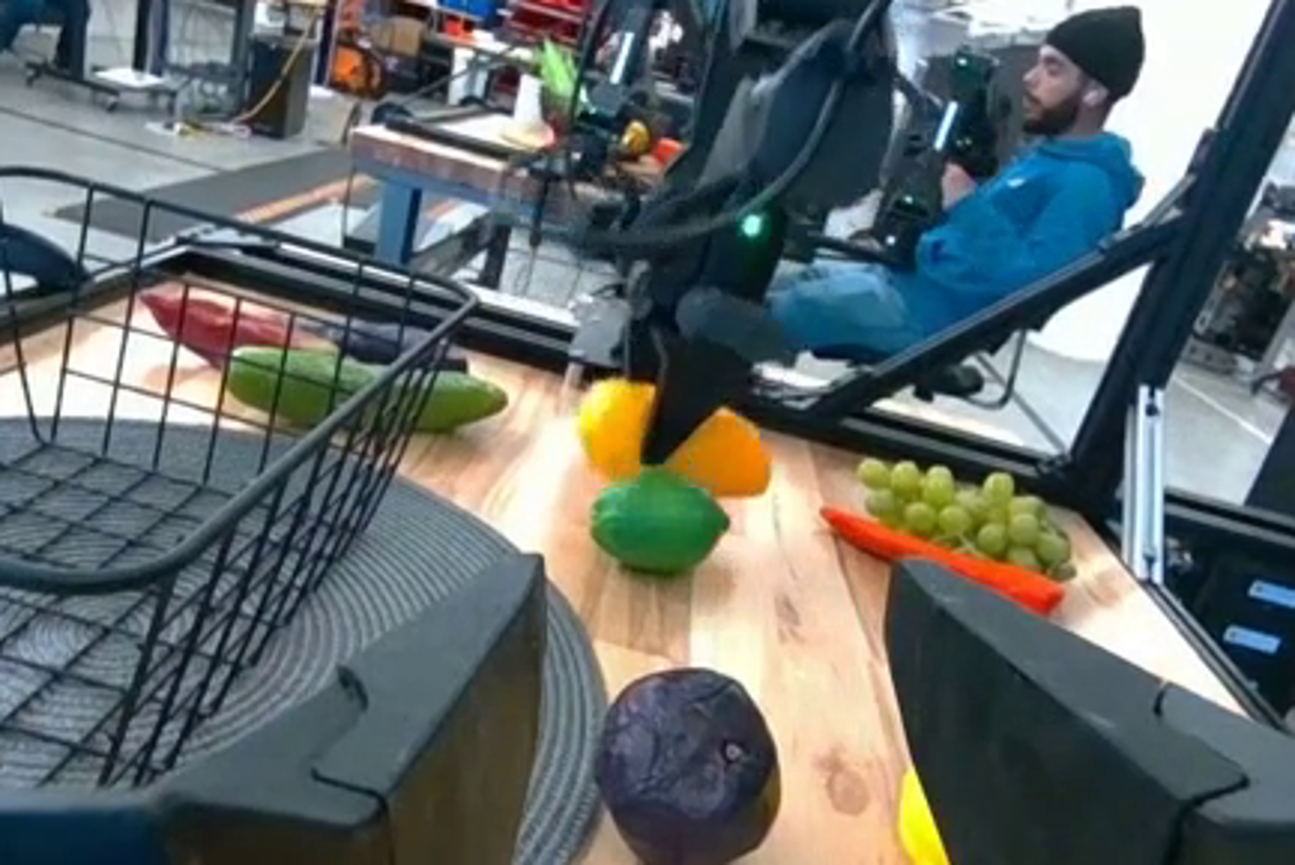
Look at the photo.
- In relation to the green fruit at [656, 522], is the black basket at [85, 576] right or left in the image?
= left
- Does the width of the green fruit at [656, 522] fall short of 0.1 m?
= yep
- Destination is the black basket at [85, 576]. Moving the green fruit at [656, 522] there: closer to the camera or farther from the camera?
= closer
